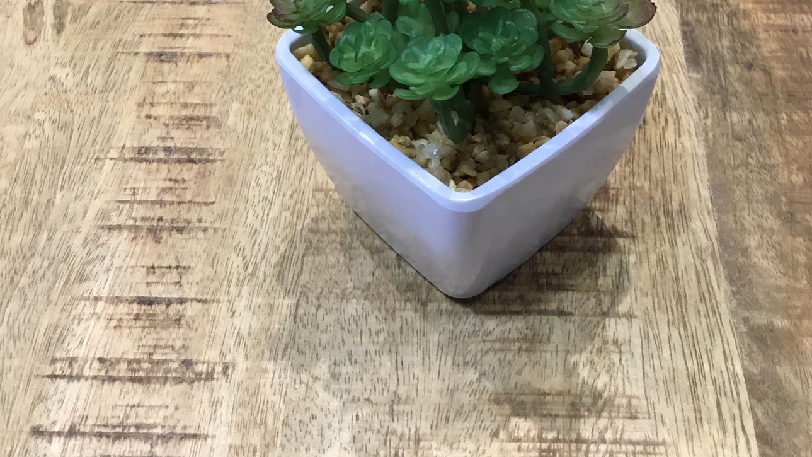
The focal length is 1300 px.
**Question:** How far is the potted plant at pixel (465, 41) to the pot rim at pixel (431, 180)?
1) 6.5 centimetres 2) 11.6 centimetres 3) 3.7 centimetres
**Answer:** 3)

**Question:** Give the depth of the square ceramic planter relative to the camera.
1) 55.8 centimetres 2) 33.3 centimetres
**Answer:** 2)

**Question:** Where along the depth axis is the pot rim, counting from the camera?
1) 18.8 centimetres 2) 33.1 centimetres
**Answer:** 2)

